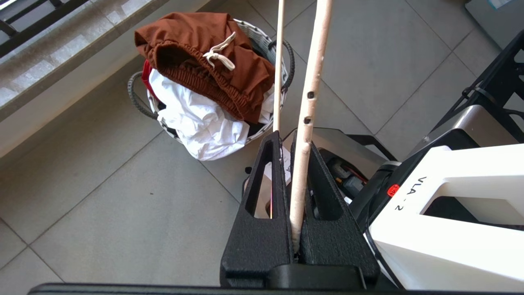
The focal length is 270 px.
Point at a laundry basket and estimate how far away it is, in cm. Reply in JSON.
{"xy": [260, 39], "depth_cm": 74.5}
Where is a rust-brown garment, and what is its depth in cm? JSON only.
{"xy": [173, 41], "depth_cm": 56.3}
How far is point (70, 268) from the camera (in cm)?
90.8
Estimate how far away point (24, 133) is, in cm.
83.7
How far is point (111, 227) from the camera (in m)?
0.943
